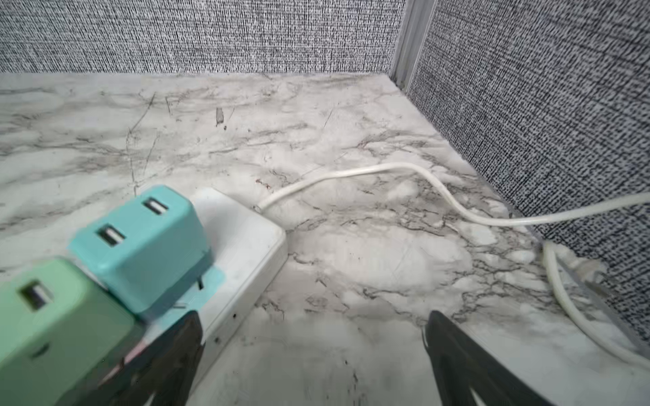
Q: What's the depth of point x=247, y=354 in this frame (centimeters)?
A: 13 centimeters
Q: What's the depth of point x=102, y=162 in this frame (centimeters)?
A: 24 centimeters
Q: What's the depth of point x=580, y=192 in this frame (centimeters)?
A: 22 centimeters
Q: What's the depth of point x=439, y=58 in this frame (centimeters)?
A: 40 centimeters
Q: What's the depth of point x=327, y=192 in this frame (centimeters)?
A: 22 centimeters
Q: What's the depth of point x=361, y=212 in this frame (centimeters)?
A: 21 centimeters
